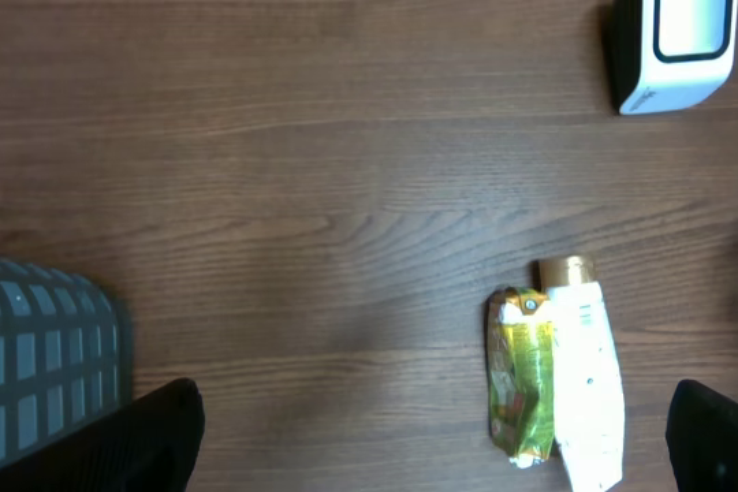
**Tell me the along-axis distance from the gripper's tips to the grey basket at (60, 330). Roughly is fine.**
16 cm

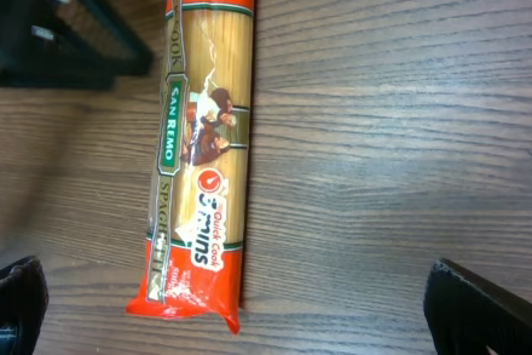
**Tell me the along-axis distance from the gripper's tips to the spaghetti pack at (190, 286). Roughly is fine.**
15 cm

